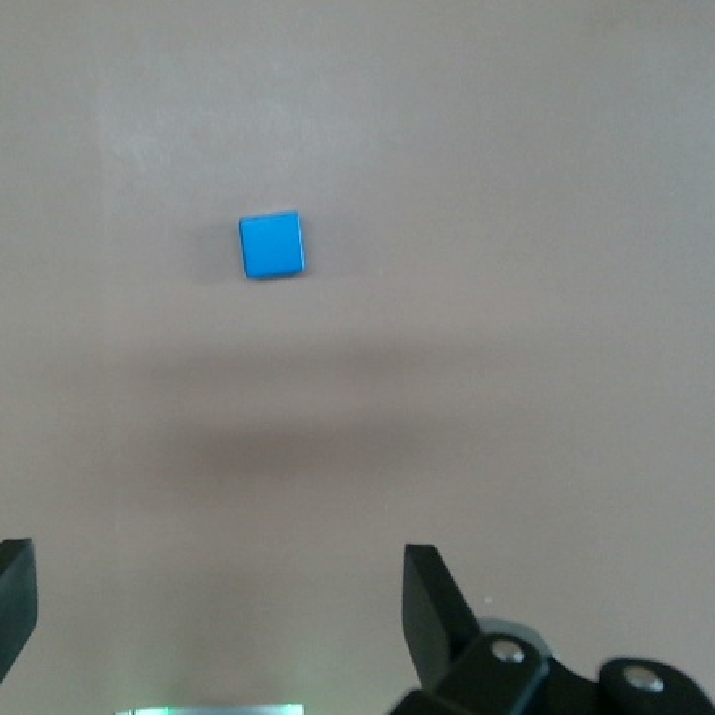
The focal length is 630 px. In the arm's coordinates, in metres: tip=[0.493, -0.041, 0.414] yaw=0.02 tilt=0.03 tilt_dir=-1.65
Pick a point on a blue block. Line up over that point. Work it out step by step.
Blue block: pixel (270, 238)
Spot straight below the gripper: (251, 327)
Gap right in the picture ≈ 0.018 m
Gap up in the picture ≈ 0.081 m
Picture right, in the arm's axes = (cos(yaw), sin(yaw)) = (cos(0.02), sin(0.02)) = (1.000, 0.020)
Picture up, in the arm's axes = (-sin(yaw), cos(yaw)) = (-0.020, 1.000)
Move = gap right × picture right + gap up × picture up = 0.018 × (1.000, 0.020) + 0.081 × (-0.020, 1.000) = (0.016, 0.081) m
Target = tip + move = (0.493, -0.041) + (0.016, 0.081) = (0.509, 0.040) m
Distance to move = √(0.016² + 0.081²) = 0.083 m
Lined up before the move (within 0.02 m)? 0.083 ≥ 0.02, so no
